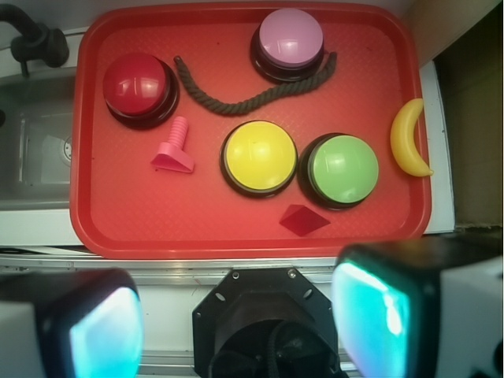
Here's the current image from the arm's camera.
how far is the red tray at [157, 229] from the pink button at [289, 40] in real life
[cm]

They're about 25.2 cm apart.

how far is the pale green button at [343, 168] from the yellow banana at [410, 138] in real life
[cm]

They're about 9.3 cm apart.

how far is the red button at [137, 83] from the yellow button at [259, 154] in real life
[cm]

They're about 15.2 cm apart.

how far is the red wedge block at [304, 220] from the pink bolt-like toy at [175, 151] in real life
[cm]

They're about 15.9 cm apart.

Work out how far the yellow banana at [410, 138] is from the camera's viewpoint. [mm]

That's 283 mm.

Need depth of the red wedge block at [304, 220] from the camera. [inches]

Somewhere near 11.5 in.

